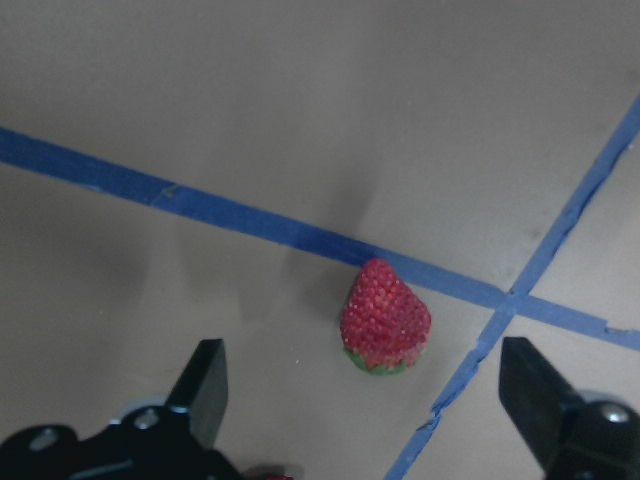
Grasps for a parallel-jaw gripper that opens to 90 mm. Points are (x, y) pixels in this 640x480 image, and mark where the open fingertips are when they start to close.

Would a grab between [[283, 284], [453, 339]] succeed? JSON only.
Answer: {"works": true}

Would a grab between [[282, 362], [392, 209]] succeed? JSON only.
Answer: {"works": false, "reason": "slips"}

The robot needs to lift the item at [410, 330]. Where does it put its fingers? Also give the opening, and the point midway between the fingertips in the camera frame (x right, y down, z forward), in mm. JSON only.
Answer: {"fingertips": [[307, 345], [442, 275]], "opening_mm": 55, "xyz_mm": [17, 26, 170]}

